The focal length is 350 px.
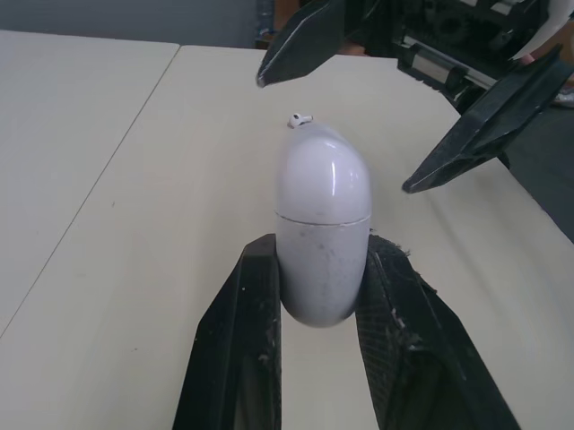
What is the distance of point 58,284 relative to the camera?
0.738ft

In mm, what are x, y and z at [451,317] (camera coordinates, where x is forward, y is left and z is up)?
(63, -30, -18)

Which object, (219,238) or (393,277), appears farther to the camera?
(219,238)

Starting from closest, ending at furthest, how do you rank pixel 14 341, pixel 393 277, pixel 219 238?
pixel 393 277
pixel 14 341
pixel 219 238

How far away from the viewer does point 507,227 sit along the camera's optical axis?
300 millimetres

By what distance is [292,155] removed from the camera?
73 mm

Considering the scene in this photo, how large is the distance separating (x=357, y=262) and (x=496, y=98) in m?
0.084

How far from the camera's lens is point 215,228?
0.270 meters

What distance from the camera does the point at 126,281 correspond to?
23.0 centimetres

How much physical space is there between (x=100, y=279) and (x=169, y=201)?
8.5 cm

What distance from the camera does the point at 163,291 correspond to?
0.226 m

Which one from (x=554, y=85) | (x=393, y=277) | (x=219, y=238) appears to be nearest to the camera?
(x=393, y=277)

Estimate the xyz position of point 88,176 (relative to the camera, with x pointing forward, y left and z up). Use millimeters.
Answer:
(308, 175, 36)

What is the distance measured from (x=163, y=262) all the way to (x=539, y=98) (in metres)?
0.225

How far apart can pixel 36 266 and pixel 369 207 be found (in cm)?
24.7

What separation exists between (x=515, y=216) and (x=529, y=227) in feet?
0.052

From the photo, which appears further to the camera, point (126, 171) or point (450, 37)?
point (126, 171)

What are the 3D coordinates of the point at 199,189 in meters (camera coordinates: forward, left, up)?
(0.303, 0.076, 0.024)

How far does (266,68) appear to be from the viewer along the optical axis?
123 millimetres

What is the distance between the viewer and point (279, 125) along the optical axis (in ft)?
1.294

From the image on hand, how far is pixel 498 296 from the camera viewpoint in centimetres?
24.5

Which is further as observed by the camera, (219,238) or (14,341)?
(219,238)
